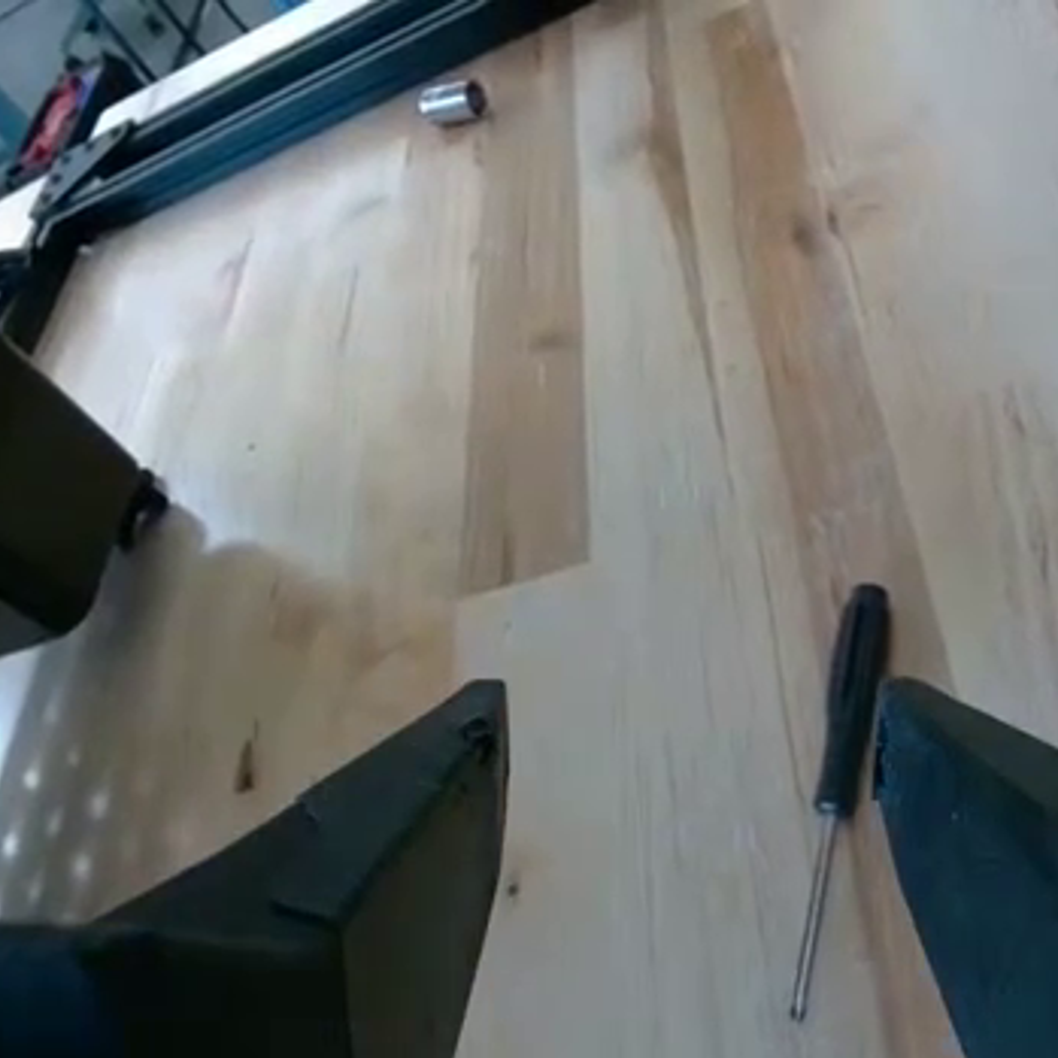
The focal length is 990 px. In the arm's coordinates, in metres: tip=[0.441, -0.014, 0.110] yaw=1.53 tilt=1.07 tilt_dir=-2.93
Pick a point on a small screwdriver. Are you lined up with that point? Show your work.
Small screwdriver: at (841, 768)
Going straight down, the gripper lands at: (913, 978)
Gap right in the picture: about -0.007 m
Gap up in the picture: about 0.044 m
Picture right, in the arm's axes = (cos(yaw), sin(yaw)) = (cos(1.53), sin(1.53)) = (0.041, 0.999)
Picture up, in the arm's axes = (-sin(yaw), cos(yaw)) = (-0.999, 0.041)
Move = gap right * picture right + gap up * picture up = -0.007 * (0.041, 0.999) + 0.044 * (-0.999, 0.041) = (-0.044, -0.005) m
Goal = tip + move = (0.441, -0.014) + (-0.044, -0.005) = (0.397, -0.019) m
Distance to move = sqrt((-0.044)^2 + (-0.005)^2) = 0.044 m
Lined up (within 0.02 m)? 0.044 >= 0.02, so no
